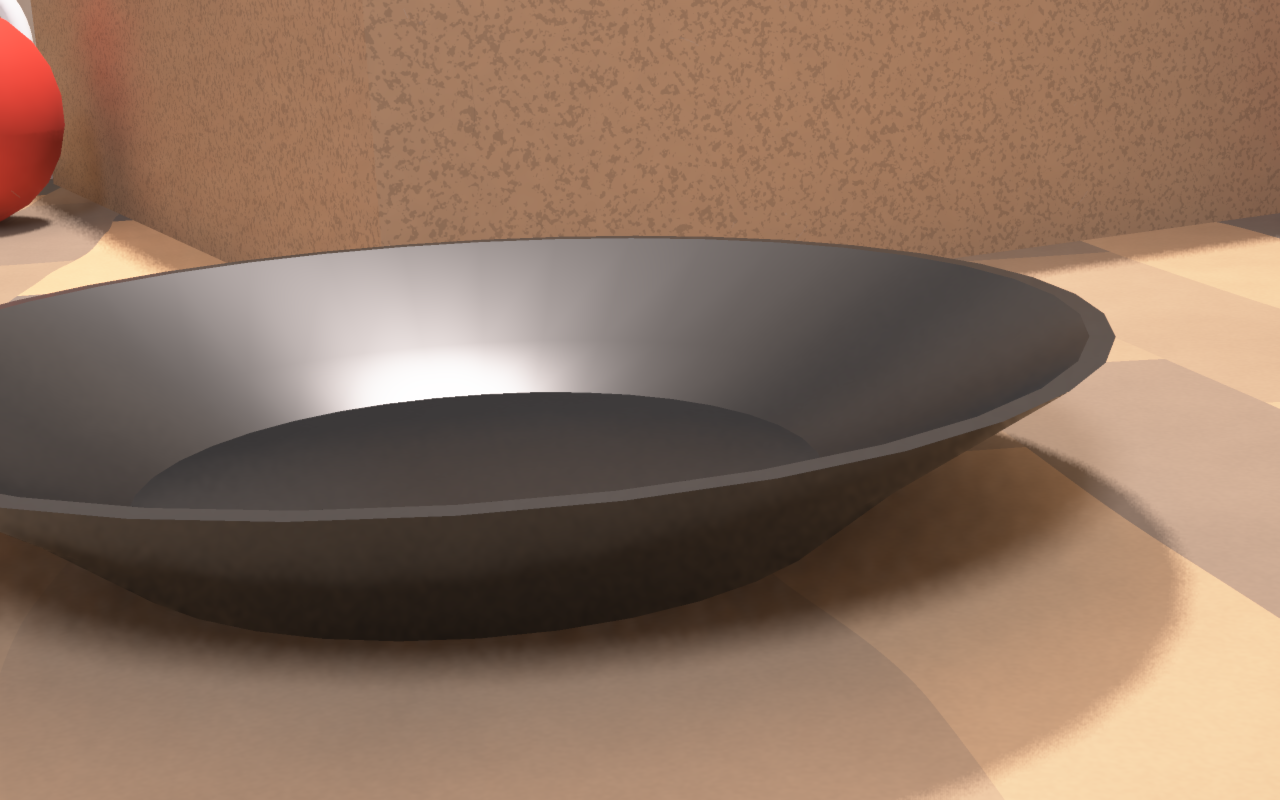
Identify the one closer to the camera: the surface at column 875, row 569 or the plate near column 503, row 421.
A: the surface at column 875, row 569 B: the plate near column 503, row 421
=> A
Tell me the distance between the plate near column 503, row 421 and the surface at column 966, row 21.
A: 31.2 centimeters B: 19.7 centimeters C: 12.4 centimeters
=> B
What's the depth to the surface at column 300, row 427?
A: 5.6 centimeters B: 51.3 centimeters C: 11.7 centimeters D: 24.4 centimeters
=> D
